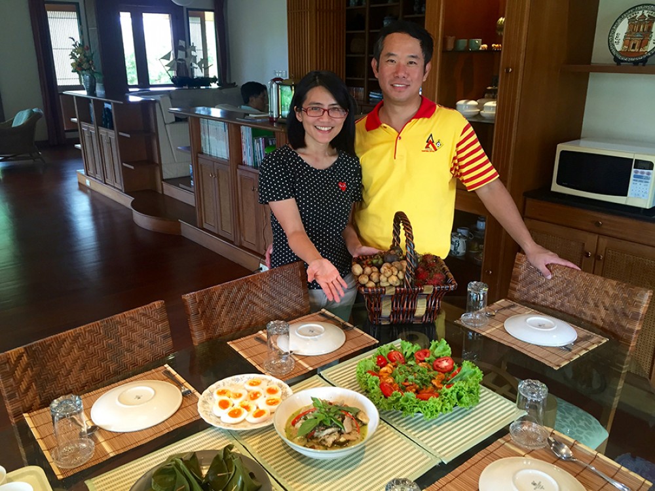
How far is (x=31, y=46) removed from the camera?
365 inches

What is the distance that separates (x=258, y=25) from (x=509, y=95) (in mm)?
6906

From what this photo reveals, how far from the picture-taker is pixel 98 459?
3.54ft

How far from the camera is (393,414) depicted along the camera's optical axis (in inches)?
47.4

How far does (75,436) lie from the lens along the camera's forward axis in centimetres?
112

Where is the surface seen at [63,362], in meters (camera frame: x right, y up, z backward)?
(-0.68, -0.30, -1.38)

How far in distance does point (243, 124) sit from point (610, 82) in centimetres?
233

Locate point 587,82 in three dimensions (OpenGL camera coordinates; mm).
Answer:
(1447, 908, -2998)

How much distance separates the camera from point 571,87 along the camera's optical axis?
2.92 m

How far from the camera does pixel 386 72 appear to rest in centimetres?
180

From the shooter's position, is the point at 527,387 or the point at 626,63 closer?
the point at 527,387

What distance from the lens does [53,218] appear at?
18.4 feet

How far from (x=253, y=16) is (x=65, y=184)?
4048 mm

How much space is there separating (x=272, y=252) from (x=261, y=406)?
898 millimetres

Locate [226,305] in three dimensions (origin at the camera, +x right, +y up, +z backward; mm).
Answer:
(-317, -188, -1689)

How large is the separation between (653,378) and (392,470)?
194 centimetres

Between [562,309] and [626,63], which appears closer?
[562,309]

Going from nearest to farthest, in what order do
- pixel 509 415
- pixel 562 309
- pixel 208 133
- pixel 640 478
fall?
pixel 640 478 < pixel 509 415 < pixel 562 309 < pixel 208 133

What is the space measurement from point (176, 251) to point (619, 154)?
351cm

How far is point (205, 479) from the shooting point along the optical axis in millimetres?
916

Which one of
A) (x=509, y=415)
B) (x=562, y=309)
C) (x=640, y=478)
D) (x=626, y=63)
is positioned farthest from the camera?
(x=626, y=63)

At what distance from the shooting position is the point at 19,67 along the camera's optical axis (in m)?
9.23

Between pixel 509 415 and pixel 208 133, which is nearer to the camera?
pixel 509 415
